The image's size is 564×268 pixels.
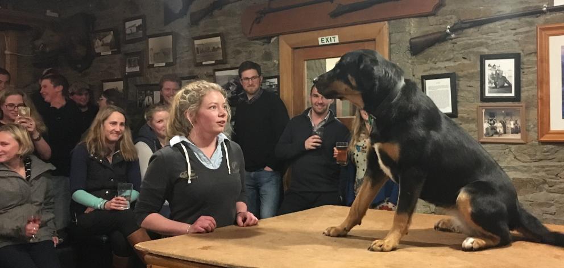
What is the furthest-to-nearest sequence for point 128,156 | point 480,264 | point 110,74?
point 110,74, point 128,156, point 480,264

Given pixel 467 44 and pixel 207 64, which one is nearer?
pixel 467 44

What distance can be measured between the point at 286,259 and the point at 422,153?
0.51 meters

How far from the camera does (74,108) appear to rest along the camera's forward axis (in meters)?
4.41

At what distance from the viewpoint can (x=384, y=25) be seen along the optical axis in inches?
164

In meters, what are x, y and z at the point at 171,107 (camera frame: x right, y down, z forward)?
(-0.46, -0.11, 2.18)

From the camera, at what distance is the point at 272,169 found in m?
4.45

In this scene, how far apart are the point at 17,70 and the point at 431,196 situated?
6.17 meters

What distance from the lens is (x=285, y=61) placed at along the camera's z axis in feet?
15.7

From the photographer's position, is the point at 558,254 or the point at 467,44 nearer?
the point at 558,254

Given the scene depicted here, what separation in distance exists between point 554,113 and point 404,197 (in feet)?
8.10

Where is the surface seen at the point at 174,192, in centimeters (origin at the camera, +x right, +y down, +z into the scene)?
(-43, 23, 206)

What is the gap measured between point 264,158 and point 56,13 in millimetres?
3825

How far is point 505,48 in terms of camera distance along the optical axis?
3664 mm

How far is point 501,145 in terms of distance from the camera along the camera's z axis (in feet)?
12.1

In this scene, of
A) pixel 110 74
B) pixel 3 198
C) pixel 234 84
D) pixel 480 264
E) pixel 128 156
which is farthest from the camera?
pixel 110 74

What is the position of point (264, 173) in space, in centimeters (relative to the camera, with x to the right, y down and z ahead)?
(-15, 34, 445)

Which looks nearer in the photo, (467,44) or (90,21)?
(467,44)

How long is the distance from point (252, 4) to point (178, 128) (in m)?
3.11

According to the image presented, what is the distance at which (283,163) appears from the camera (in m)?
4.48

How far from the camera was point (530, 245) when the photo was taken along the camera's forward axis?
163 centimetres

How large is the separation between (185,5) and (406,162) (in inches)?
175

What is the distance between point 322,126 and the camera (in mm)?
4043
